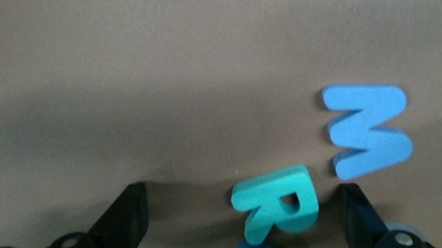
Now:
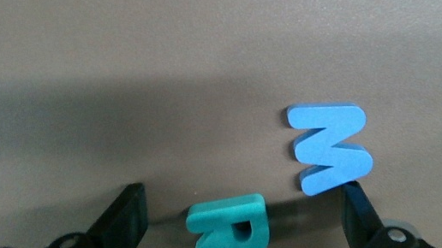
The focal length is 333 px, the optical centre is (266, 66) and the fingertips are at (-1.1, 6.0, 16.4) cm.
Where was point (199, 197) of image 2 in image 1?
[241, 175]
